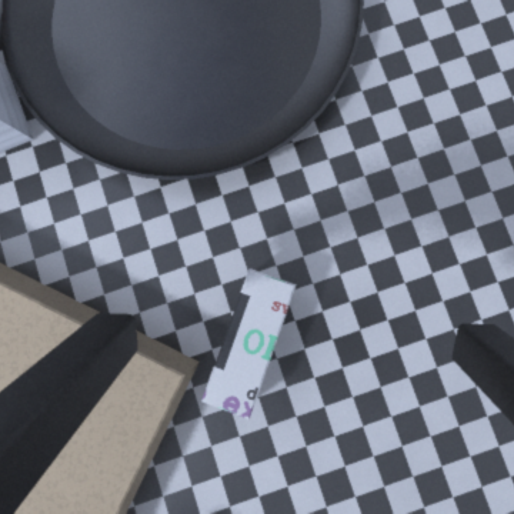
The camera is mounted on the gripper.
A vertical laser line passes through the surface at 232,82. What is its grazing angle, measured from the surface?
90 deg

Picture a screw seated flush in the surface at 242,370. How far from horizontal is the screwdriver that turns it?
90 deg

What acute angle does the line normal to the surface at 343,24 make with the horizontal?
61 deg

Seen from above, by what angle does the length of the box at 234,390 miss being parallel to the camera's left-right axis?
70 deg

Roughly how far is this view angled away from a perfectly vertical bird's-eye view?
7 deg

